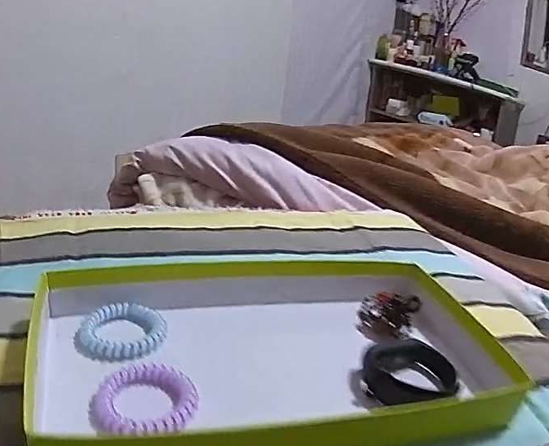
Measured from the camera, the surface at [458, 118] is 98.1 inches away.
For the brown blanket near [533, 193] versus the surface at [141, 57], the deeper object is the surface at [141, 57].
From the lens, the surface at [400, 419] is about 9.0 inches away.
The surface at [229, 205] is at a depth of 28.9 inches.
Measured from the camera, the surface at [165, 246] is 16.7 inches away.
